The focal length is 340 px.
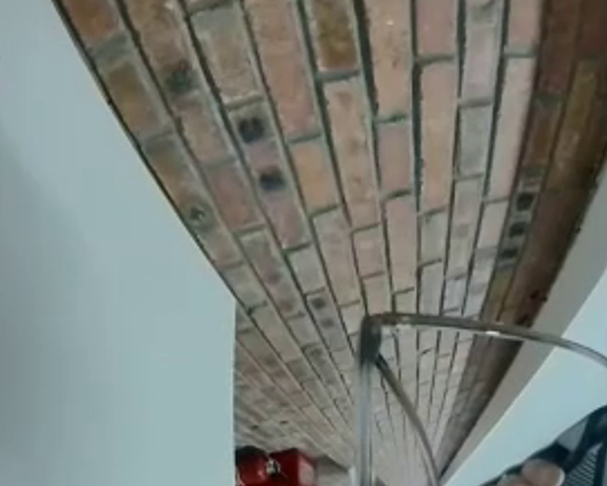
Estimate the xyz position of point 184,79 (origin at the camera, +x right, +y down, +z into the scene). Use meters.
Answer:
(-0.143, -0.199, 0.413)

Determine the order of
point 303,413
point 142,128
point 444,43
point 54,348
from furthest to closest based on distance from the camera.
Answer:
point 303,413 → point 142,128 → point 444,43 → point 54,348

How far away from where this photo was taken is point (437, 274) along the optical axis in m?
0.706

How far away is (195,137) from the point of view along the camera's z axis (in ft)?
1.516

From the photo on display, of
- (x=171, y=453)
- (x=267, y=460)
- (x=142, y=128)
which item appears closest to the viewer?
(x=171, y=453)

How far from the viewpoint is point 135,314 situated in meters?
0.376

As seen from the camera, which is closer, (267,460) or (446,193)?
(446,193)

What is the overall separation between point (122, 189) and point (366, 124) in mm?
318

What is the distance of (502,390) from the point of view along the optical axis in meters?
1.174

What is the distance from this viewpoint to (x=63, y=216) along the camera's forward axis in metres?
0.313

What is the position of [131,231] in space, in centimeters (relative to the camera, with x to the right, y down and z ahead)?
(-20.9, -2.1, 41.3)

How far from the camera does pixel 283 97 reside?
440mm

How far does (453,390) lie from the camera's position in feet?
3.960

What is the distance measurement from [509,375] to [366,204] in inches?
41.31

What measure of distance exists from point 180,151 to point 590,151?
0.667 m

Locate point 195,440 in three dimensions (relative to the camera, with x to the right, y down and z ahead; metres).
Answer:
(-0.153, 0.250, 0.395)

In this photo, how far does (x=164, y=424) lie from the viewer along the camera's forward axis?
352mm

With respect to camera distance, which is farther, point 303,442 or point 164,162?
point 303,442

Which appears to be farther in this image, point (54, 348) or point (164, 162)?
point (164, 162)

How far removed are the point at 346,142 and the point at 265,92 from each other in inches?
4.95

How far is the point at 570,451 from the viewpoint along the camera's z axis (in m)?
0.117

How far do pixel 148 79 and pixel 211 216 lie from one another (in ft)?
0.698

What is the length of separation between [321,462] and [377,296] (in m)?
1.344
